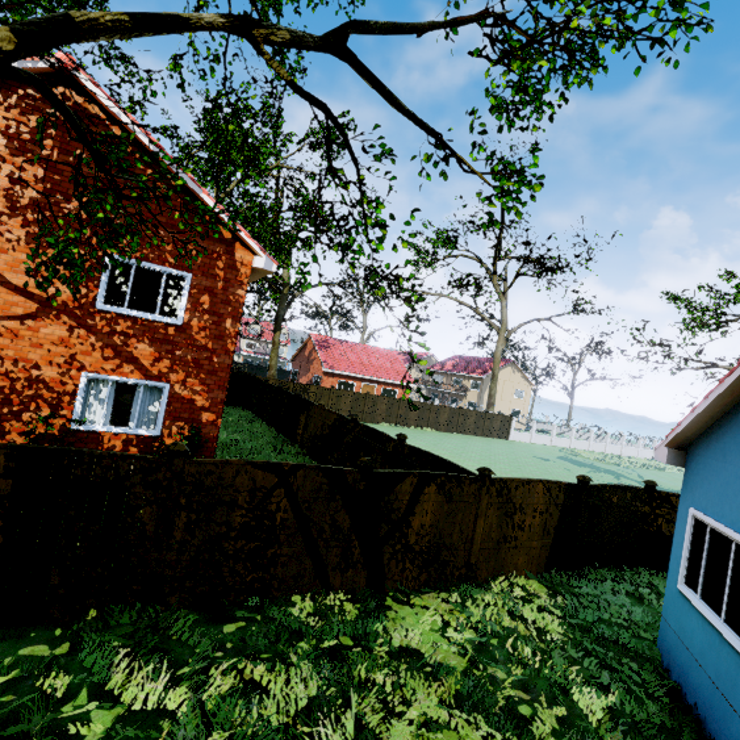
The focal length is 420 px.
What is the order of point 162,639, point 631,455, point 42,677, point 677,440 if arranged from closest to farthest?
point 42,677 → point 162,639 → point 677,440 → point 631,455

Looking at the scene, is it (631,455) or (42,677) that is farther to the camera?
(631,455)

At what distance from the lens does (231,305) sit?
1168 cm

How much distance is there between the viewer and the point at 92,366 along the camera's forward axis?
33.6 feet

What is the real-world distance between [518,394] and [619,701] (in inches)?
2405

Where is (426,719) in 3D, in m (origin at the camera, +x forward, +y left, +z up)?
(5.42, -0.69, -4.34)

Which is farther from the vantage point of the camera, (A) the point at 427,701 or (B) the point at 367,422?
(B) the point at 367,422

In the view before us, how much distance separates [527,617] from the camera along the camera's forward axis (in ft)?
27.7

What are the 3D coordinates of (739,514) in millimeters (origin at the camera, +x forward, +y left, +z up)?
(6228, -5238, -2044)

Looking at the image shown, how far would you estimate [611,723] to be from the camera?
5986 millimetres

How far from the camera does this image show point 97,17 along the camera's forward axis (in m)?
3.58

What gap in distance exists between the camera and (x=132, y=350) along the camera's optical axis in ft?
34.8

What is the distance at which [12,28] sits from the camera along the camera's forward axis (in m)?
3.36

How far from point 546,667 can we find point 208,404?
9.46 m

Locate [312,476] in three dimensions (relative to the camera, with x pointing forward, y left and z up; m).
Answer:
(7.42, 1.03, -1.86)

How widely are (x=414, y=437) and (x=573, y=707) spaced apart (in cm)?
2536

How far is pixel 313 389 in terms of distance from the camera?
106ft

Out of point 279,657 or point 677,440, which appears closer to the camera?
point 279,657

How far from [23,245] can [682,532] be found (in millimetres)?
14810

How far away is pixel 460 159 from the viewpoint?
5.72 meters

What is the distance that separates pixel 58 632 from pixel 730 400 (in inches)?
403

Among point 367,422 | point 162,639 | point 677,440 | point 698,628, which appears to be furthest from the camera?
point 367,422

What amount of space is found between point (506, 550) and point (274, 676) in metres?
6.19
